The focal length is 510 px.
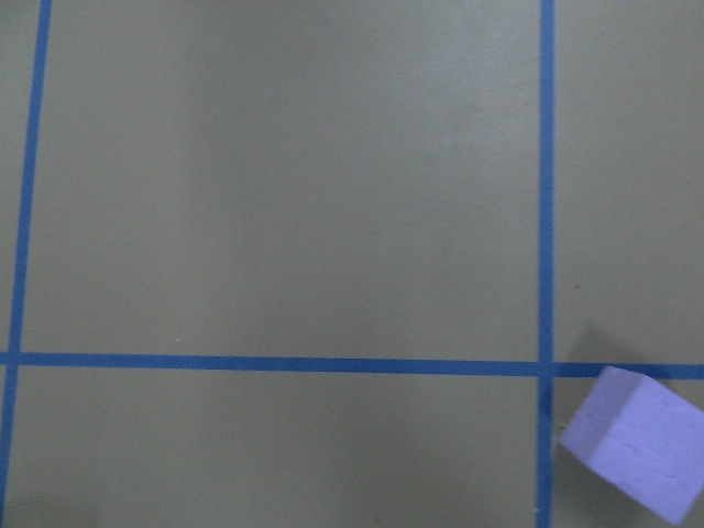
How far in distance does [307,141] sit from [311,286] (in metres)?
0.109

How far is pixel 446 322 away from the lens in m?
0.357

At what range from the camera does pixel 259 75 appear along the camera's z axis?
39.1 centimetres

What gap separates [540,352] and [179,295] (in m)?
0.263

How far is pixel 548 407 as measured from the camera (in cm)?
34.4

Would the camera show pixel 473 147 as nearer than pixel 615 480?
No

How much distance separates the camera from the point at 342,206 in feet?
1.225

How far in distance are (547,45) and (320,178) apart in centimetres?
19.2

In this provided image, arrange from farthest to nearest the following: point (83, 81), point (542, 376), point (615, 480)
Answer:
point (83, 81), point (542, 376), point (615, 480)

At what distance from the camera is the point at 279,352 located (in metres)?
0.367

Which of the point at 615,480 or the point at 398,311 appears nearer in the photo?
the point at 615,480

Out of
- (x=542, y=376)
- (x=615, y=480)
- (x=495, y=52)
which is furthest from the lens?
(x=495, y=52)

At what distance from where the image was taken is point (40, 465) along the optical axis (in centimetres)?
37.7

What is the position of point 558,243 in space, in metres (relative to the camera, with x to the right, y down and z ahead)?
(0.144, -0.013, 0.355)

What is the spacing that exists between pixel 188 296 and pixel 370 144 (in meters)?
0.176

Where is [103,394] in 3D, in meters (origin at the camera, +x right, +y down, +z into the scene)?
(-0.185, 0.098, 0.378)

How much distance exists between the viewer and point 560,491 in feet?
1.105

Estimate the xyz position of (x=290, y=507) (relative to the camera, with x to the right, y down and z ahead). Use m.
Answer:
(-0.043, 0.171, 0.354)

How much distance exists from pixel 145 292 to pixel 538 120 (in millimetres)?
316

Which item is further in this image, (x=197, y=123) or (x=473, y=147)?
(x=197, y=123)

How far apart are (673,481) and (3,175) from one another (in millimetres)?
511

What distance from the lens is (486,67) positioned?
0.373 metres

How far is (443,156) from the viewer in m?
0.370
